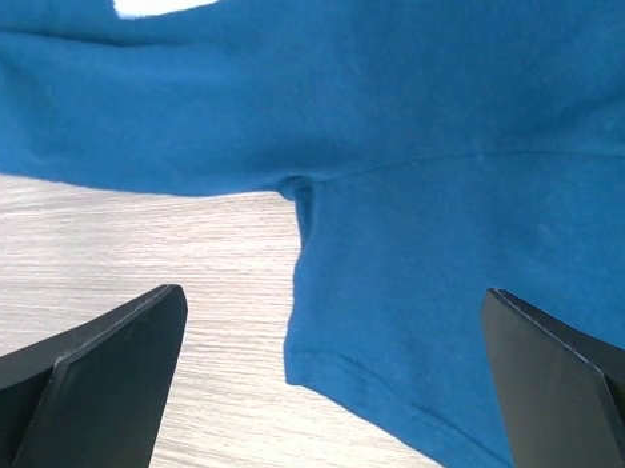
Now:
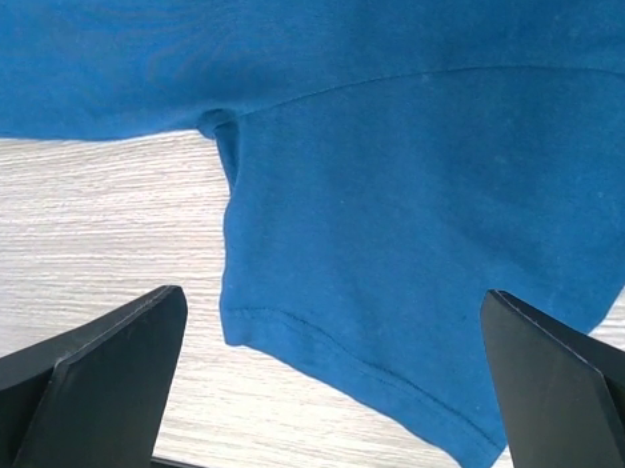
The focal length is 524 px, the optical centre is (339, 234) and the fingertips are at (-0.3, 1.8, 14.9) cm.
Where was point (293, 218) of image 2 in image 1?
[357, 271]
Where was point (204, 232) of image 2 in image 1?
[274, 280]
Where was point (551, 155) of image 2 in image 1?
[588, 226]
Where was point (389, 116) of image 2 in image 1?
[447, 188]
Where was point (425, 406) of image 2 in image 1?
[469, 450]
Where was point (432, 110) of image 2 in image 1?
[485, 184]
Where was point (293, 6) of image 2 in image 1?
[370, 94]
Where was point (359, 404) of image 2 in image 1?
[406, 446]
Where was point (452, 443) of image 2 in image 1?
out of view
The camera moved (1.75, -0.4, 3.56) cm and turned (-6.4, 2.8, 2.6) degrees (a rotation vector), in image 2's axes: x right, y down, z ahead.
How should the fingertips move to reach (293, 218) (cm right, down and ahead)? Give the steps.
Same point in image 1: (357, 271)
Lens distortion: small
Corrected for the turn = (357, 271) rotated by (6.4, -2.8, -2.6) degrees = (332, 212)
Disparity in x = 332 − 293 = 39 px
Pixels from centre = 332 − 339 = -7 px
Depth = (focal length × move right − pixels from centre × move ahead) / disparity = (524 × 1.75 − (-7) × 3.56) / 39 = (917 − (-24.92)) / 39 = 941.92 / 39 = 24.2 cm
Right of the camera = (x − centre x) × depth / focal length = (293 − 339) × 24.2 / 524 = -2.1 cm
Down from the camera = (y − centre y) × depth / focal length = (218 − 234) × 24.2 / 524 = -0.7 cm
From the fingertips = (right, down, depth) − fingertips = (-2.1, -0.7, 24.2) − (-0.3, 1.8, 14.9) = (-1.8, -2.5, 9.3) cm
Between the fingers? no
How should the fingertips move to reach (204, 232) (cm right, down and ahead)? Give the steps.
Same point in image 1: (274, 280)
Lens distortion: small
Corrected for the turn = (274, 280) rotated by (6.4, -2.8, -2.6) degrees = (249, 225)
Disparity in x = 249 − 204 = 45 px
Pixels from centre = 249 − 339 = -90 px
Depth = (focal length × move right − pixels from centre × move ahead) / disparity = (524 × 1.75 − (-90) × 3.56) / 45 = (917 − (-320.4)) / 45 = 1237.4 / 45 = 27.5 cm
Right of the camera = (x − centre x) × depth / focal length = (204 − 339) × 27.5 / 524 = -7.1 cm
Down from the camera = (y − centre y) × depth / focal length = (232 − 234) × 27.5 / 524 = -0.1 cm
From the fingertips = (right, down, depth) − fingertips = (-7.1, -0.1, 27.5) − (-0.3, 1.8, 14.9) = (-6.8, -1.9, 12.6) cm
Between the fingers? no
